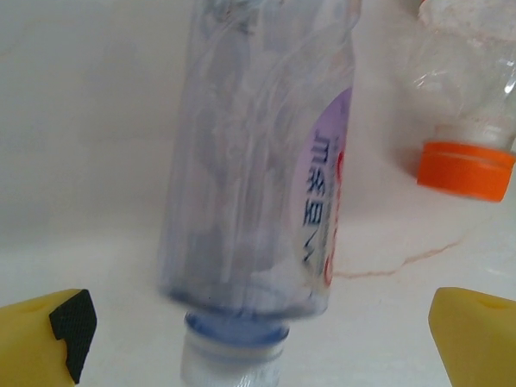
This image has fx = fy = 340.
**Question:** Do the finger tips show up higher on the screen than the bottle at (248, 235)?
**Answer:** Nope.

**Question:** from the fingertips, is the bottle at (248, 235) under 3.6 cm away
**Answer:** Yep.

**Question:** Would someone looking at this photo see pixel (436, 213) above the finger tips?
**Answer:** Yep.

